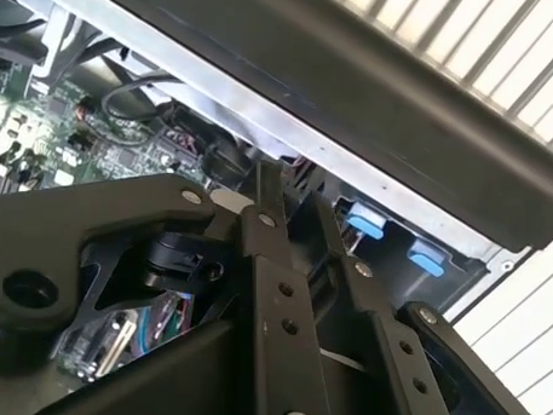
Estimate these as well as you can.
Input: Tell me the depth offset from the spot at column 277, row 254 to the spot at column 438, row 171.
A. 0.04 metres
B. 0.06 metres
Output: B.
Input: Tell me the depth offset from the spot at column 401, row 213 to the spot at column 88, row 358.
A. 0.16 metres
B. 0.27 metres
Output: B.
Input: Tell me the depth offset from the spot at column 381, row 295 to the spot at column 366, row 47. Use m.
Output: 0.04 metres
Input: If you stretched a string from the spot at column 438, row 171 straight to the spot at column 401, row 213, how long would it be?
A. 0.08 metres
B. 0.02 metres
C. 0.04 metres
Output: B.
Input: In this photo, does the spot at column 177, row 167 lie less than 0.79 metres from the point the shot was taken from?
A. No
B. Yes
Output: B.
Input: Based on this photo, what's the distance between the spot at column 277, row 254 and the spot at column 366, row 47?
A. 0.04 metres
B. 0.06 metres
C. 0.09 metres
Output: C.
